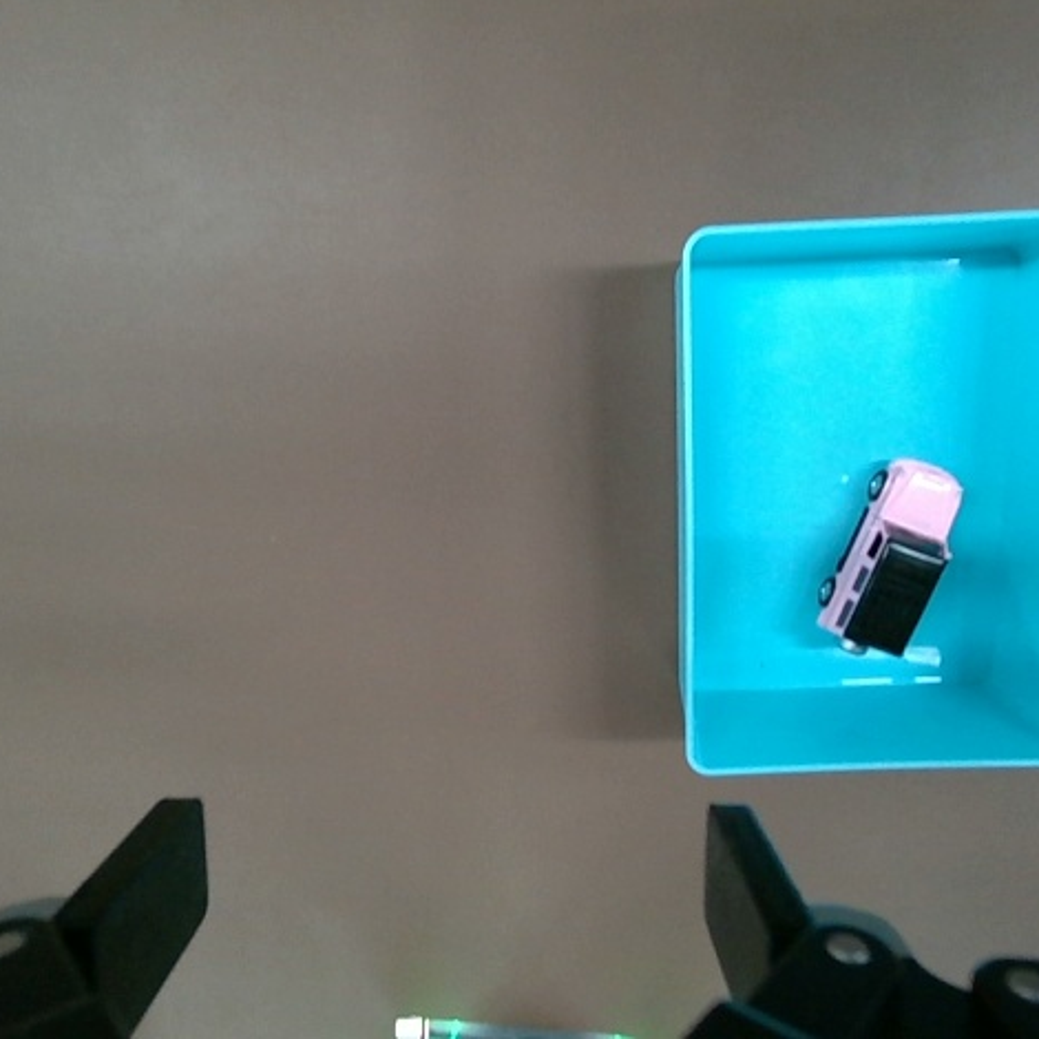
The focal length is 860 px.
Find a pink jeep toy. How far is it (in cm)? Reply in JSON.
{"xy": [876, 595], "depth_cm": 54.3}
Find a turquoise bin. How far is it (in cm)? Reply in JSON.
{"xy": [960, 341], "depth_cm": 55.3}
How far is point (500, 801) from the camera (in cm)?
63.2
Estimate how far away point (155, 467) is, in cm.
59.2
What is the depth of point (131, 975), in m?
0.12
